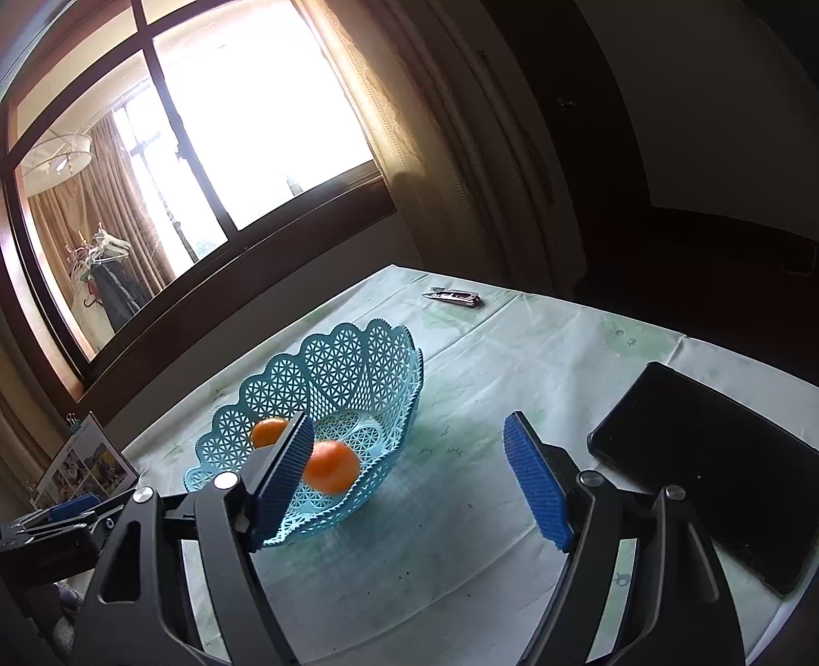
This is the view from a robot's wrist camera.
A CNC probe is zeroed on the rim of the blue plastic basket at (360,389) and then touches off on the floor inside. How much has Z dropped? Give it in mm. 53 millimeters.
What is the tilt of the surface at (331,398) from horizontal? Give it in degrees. 36 deg.
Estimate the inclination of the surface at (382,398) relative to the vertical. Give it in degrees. 54 deg.
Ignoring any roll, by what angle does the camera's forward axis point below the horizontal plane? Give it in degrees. 27 deg.
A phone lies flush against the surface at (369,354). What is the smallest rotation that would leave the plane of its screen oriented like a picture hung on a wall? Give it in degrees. 37 deg.
